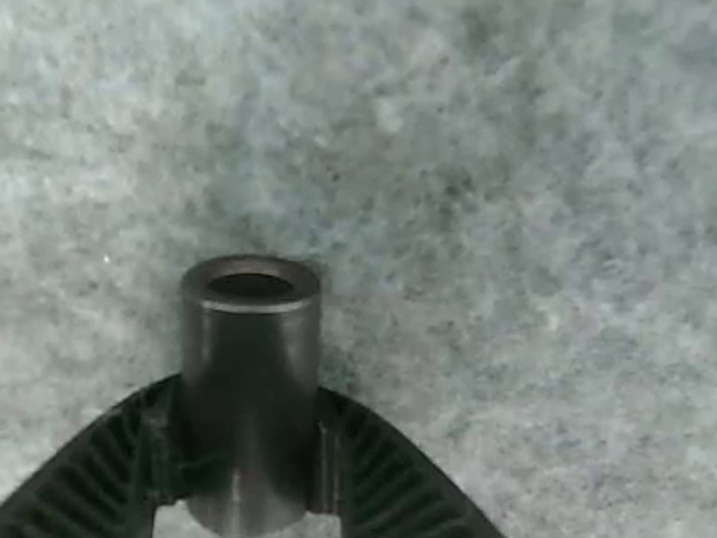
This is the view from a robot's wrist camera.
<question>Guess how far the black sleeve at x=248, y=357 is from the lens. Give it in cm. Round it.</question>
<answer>Somewhere near 10 cm.</answer>
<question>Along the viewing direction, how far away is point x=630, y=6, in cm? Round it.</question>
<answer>Roughly 11 cm.</answer>
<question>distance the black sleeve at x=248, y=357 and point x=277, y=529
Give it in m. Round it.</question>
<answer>Straight line: 0.03 m.</answer>
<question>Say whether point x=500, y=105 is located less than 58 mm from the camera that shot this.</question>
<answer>no</answer>
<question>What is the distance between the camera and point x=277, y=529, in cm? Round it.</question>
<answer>Point x=277, y=529 sits about 11 cm away.</answer>
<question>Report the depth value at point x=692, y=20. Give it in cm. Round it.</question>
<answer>11 cm, roughly.</answer>
